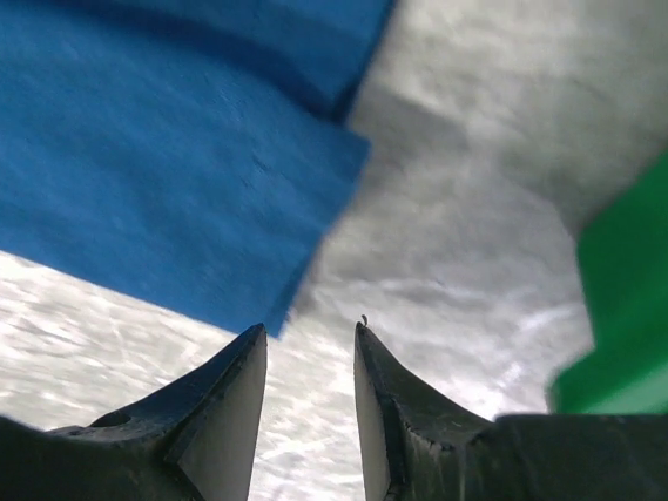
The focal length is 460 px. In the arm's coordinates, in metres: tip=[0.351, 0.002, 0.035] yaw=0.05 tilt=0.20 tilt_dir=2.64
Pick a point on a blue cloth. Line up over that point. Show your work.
Blue cloth: pixel (110, 155)
Where the gripper would land: (322, 285)
Gap right in the image ≈ -0.063 m
Gap up in the image ≈ 0.048 m
Image right, in the arm's axes = (cos(yaw), sin(yaw)) = (cos(0.05), sin(0.05)) = (0.999, 0.050)
Image up, in the arm's axes = (-sin(yaw), cos(yaw)) = (-0.050, 0.999)
Move = gap right × image right + gap up × image up = -0.063 × (0.999, 0.050) + 0.048 × (-0.050, 0.999) = (-0.065, 0.045) m
Target = tip + move = (0.351, 0.002) + (-0.065, 0.045) = (0.286, 0.047) m
Distance to move = √((-0.065)² + 0.045²) = 0.079 m
Already lined up (within 0.02 m)? 0.079 ≥ 0.02, so no
